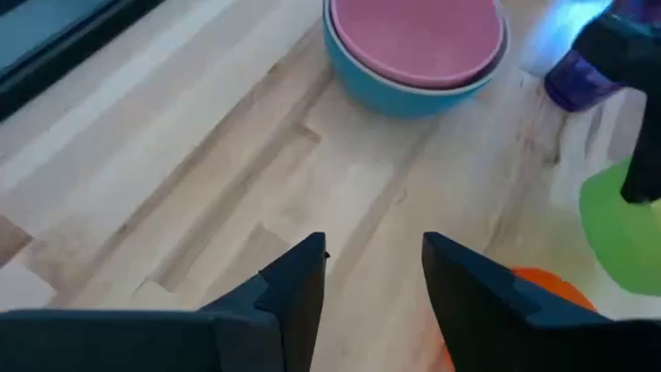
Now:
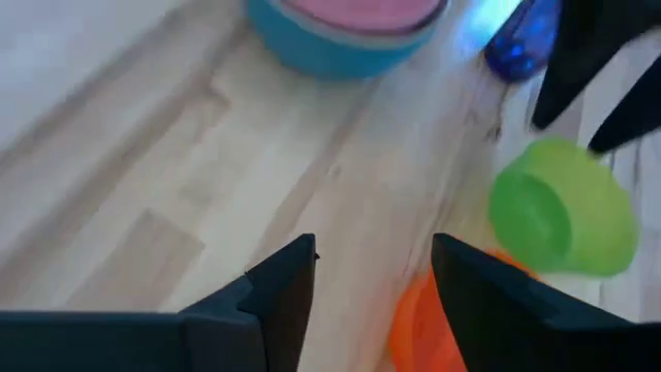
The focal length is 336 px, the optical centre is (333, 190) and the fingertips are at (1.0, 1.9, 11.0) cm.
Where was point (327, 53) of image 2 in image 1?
[394, 98]
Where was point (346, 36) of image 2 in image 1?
[407, 87]
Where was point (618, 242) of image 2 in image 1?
out of view
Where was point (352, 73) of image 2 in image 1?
[415, 114]
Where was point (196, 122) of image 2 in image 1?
[293, 155]
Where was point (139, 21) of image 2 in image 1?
[252, 75]
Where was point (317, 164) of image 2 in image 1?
[388, 188]
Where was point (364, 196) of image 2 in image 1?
[427, 216]
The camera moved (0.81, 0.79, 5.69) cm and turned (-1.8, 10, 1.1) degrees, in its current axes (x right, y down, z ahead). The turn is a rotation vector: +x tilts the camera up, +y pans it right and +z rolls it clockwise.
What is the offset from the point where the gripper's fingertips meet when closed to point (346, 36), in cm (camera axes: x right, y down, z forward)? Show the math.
In image 1: (407, 87)
Lens distortion: small
Without the rotation = (407, 87) rotated by (1.8, -10, -1.1) degrees = (346, 77)
Parallax in y = 77 - 36 = 41 px
Pixels from centre = 77 - 190 = -113 px
Depth = (focal length * move down - pixels from centre * move ahead) / parallax = (336 * 0.79 - (-113) * 5.69) / 41 = (265.44 - (-642.97)) / 41 = 908.41 / 41 = 22.2 cm
Right of the camera = (x - centre x) * depth / focal length = (346 - 333) * 22.2 / 336 = 0.9 cm
Down from the camera = (y - centre y) * depth / focal length = (36 - 190) * 22.2 / 336 = -10.2 cm
Offset = (right, down, depth) - fingertips = (0.9, -10.2, 22.2) - (1.0, 1.9, 11.0) = (-0.1, -12.1, 11.2) cm
If I closed now, would that point be between the fingertips? no
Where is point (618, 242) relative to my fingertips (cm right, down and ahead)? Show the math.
In image 1: out of view, so can't triangulate
Depth by eye: about 25.5 cm
Right of the camera: about 22.0 cm
Down from the camera: about 4.0 cm
Offset = (right, down, depth) - fingertips = (22.0, 4.0, 25.5) - (1.0, 1.9, 11.0) = (21.0, 2.1, 14.5) cm
If I closed now, would that point be between the fingertips? no
